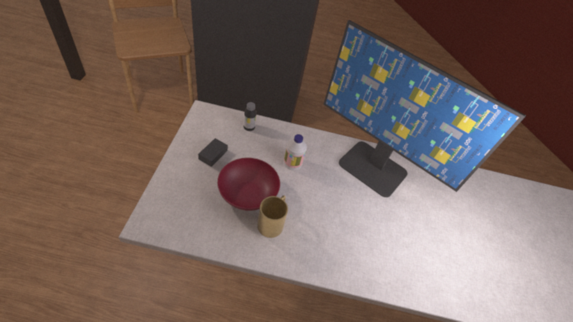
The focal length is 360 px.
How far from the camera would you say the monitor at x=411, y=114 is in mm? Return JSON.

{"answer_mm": 1067}

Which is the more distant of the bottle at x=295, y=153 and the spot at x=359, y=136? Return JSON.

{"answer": "spot at x=359, y=136"}

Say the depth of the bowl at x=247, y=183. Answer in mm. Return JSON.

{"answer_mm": 1183}

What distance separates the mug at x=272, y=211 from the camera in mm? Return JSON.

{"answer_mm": 1104}

